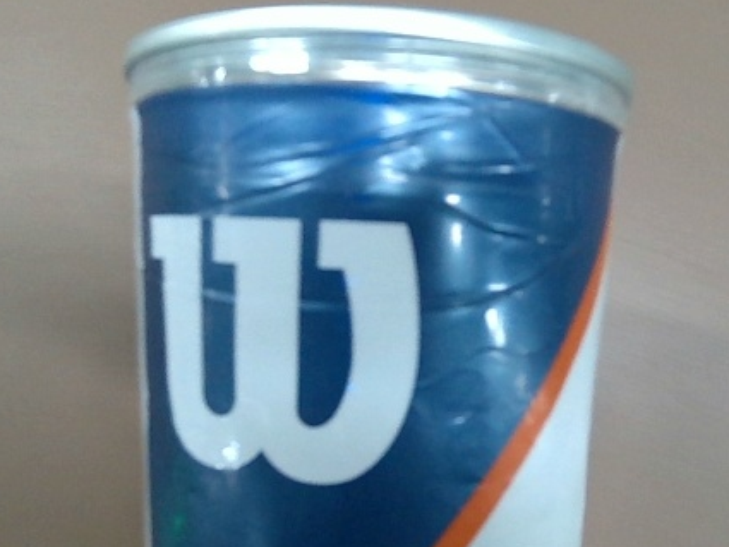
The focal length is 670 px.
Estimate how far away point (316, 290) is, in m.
0.079
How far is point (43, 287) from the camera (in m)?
0.261
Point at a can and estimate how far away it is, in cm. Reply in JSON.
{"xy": [378, 182], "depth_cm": 7.7}
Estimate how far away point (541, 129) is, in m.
0.081
